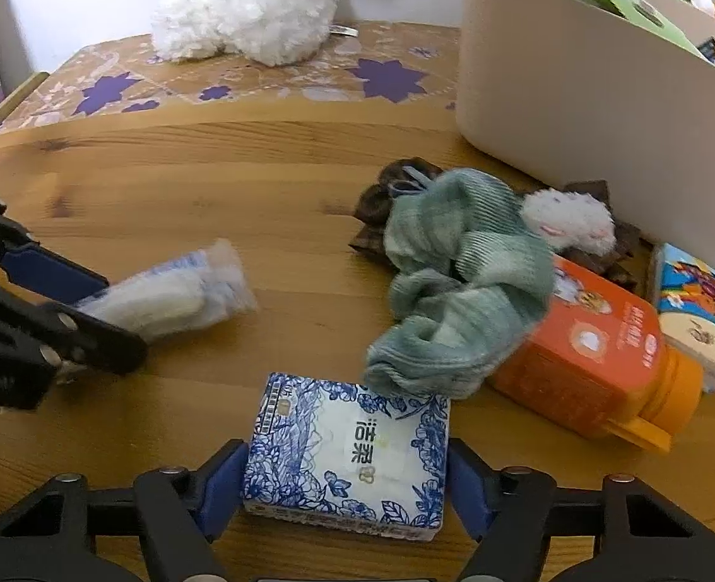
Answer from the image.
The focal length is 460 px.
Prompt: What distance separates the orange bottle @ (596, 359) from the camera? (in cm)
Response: 15.2 centimetres.

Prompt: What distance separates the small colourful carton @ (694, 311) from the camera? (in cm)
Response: 18.8 centimetres.

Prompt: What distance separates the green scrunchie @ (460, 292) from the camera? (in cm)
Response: 14.9 centimetres.

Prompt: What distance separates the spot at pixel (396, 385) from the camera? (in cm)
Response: 14.0 centimetres.

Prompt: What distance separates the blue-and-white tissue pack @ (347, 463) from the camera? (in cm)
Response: 12.3 centimetres.

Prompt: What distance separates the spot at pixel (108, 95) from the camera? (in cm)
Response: 37.1 centimetres.

